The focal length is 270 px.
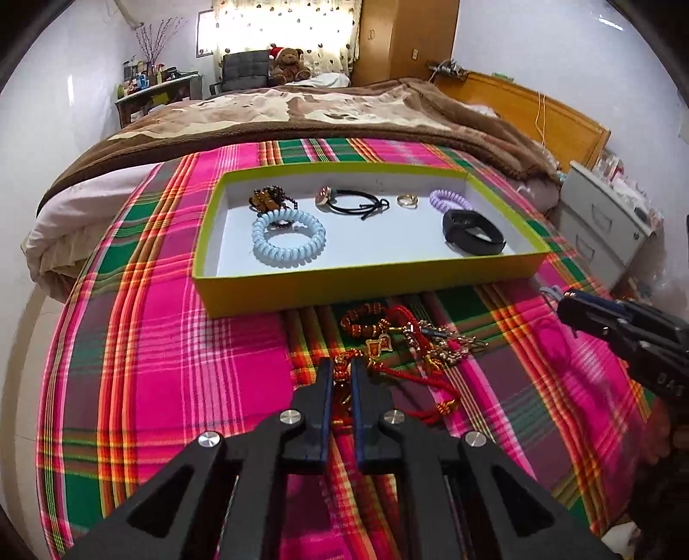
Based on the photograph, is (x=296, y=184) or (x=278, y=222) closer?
(x=278, y=222)

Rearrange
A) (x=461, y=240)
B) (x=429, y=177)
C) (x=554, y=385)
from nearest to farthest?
(x=554, y=385) → (x=461, y=240) → (x=429, y=177)

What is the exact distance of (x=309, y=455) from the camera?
0.07 m

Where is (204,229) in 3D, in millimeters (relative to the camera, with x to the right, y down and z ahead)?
(-93, -46, 161)

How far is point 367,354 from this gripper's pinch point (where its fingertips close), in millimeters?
23

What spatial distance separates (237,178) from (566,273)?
37.3cm

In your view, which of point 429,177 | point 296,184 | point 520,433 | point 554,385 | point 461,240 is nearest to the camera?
point 520,433

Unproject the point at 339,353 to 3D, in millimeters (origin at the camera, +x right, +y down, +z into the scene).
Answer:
(-1, 32, 146)

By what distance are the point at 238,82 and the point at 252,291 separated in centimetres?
254.9

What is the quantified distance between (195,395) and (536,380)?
0.21 meters

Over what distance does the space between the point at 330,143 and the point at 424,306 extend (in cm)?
33.0

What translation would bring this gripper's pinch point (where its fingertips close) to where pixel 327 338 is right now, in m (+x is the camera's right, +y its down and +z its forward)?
(-0.007, -0.010, 0.021)

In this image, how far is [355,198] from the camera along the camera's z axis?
253 millimetres

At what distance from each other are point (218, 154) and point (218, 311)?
312 mm

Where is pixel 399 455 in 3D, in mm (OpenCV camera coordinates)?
(17, 46, 66)

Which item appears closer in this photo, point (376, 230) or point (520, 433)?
point (520, 433)

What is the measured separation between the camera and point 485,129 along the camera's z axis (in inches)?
32.06

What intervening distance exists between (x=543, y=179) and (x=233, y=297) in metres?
0.98

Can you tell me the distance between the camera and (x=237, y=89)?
1.65 m

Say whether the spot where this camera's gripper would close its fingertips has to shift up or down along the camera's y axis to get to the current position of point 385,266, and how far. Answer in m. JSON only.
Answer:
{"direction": "up", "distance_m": 0.051}

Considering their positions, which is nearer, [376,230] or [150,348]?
[150,348]

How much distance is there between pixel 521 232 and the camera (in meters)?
0.22

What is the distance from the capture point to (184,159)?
321mm

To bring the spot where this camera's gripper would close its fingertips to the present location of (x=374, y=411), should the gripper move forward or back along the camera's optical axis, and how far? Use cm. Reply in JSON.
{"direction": "back", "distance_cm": 4.7}

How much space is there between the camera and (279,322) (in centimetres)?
15.5

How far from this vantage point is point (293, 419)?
0.252 ft

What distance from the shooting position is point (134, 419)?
101mm
